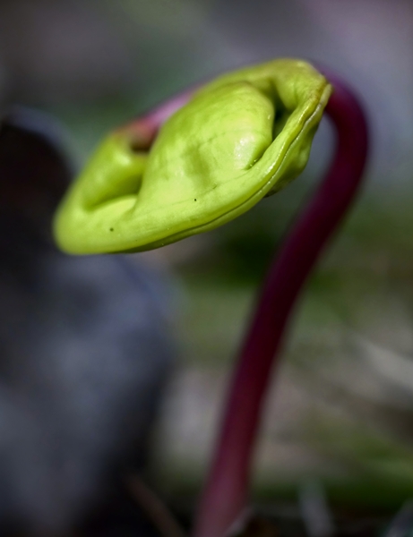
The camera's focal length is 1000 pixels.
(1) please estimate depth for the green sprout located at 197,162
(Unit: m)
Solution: 0.048
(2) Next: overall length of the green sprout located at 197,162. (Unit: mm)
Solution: 15
